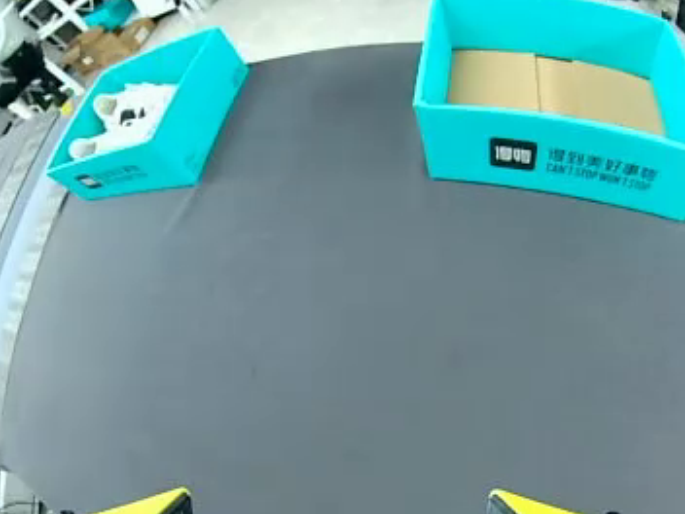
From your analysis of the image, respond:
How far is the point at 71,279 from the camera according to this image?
0.73 metres

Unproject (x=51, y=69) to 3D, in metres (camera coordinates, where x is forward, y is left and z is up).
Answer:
(2.691, 2.507, 1.858)

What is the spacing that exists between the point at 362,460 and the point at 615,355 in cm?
32.1

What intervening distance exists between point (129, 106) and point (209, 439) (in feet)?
2.27

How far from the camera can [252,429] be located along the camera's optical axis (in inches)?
18.72

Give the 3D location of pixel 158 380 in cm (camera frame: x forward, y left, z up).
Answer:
(55.1, 27.9, -17.5)

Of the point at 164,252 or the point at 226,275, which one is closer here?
the point at 226,275

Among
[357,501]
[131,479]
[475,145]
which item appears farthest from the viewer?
[131,479]

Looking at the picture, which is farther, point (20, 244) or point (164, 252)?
point (20, 244)

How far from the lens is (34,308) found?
756mm

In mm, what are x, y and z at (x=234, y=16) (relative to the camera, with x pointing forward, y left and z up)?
(2623, 777, 1853)

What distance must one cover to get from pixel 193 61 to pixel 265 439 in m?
0.63

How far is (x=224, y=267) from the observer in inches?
23.28

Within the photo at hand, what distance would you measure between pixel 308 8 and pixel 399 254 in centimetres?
247.7

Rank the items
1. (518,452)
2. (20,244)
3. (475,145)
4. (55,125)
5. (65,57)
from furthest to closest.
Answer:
(65,57)
(55,125)
(20,244)
(475,145)
(518,452)

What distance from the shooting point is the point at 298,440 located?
1.480 ft

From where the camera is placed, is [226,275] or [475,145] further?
[226,275]

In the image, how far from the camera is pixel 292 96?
0.71 metres

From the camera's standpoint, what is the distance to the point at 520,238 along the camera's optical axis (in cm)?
47.4

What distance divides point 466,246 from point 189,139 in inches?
19.16

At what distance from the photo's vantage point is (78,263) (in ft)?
2.43

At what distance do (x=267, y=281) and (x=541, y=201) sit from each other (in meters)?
0.38

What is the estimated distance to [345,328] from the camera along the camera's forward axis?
19.44 inches
